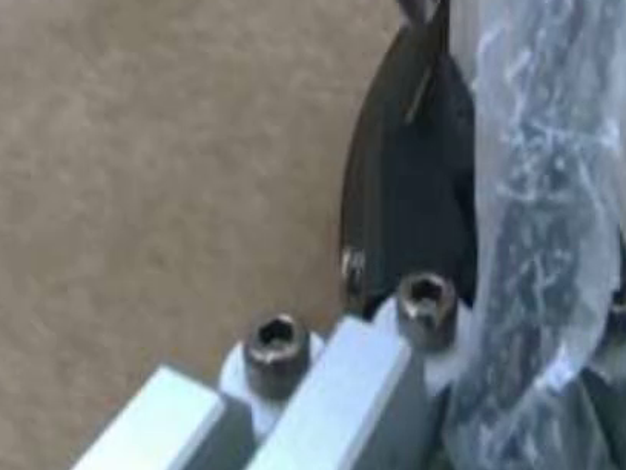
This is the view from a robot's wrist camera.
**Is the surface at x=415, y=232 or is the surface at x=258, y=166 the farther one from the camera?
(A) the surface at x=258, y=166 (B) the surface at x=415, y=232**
(A)

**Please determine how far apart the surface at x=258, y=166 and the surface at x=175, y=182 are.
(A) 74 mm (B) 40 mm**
(B)

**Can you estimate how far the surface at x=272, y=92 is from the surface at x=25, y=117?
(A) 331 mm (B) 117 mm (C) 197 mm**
(B)

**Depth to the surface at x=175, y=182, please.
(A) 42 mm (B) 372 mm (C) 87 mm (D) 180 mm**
(B)

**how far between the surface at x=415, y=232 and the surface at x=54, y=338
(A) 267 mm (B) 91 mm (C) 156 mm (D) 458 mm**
(A)

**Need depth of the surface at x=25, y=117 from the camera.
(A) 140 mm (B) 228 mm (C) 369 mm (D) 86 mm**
(C)

